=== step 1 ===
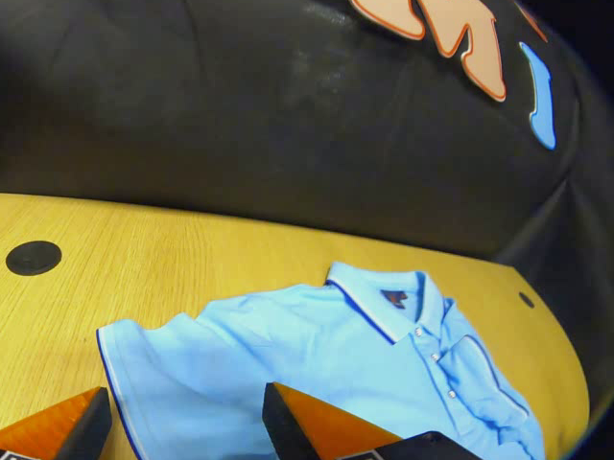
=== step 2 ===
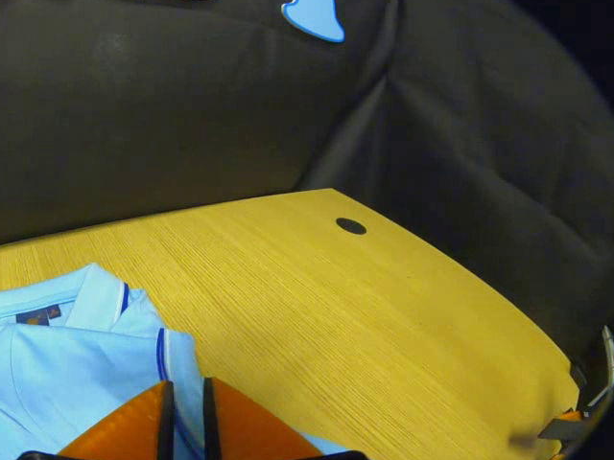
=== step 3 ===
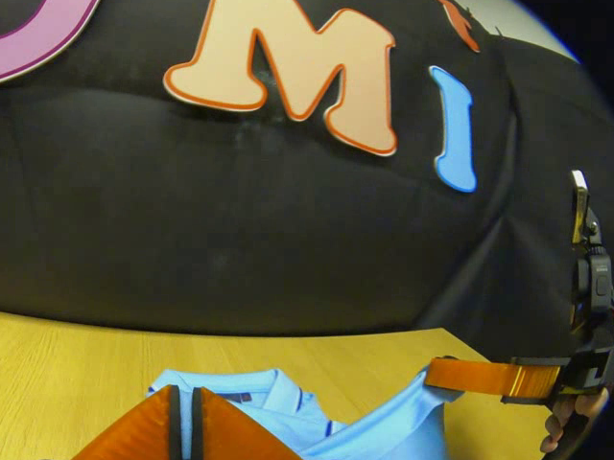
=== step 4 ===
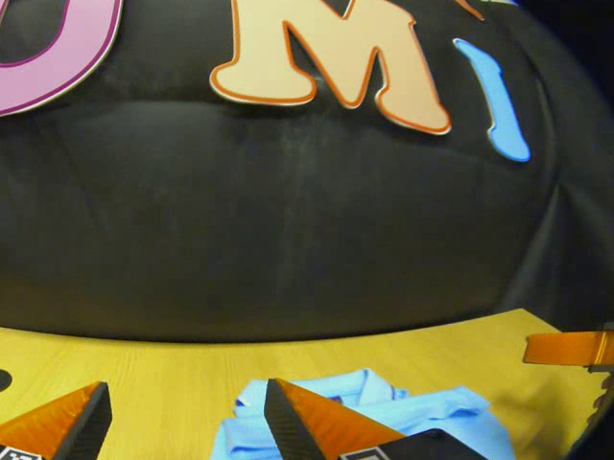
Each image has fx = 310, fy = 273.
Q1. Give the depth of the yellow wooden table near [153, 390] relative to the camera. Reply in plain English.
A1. Looks like 26.1 cm.

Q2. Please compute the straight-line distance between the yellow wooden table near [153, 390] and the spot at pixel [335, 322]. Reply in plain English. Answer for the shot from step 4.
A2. That's roughly 26.9 cm.

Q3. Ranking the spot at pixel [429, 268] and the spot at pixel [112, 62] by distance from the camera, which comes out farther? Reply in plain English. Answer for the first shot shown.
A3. The spot at pixel [429, 268] is more distant.

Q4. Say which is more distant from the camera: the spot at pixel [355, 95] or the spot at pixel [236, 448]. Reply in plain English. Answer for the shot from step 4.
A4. That would be the spot at pixel [355, 95].

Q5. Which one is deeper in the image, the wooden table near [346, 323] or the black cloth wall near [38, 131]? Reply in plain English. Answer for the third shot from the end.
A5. The wooden table is further.

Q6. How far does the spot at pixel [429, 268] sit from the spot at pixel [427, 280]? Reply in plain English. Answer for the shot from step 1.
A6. They're about 13.8 cm apart.

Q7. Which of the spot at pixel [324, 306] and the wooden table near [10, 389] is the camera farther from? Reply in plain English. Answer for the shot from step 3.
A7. I'd go with the spot at pixel [324, 306].

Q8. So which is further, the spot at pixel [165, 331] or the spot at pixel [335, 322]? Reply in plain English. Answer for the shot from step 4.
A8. It's the spot at pixel [335, 322].

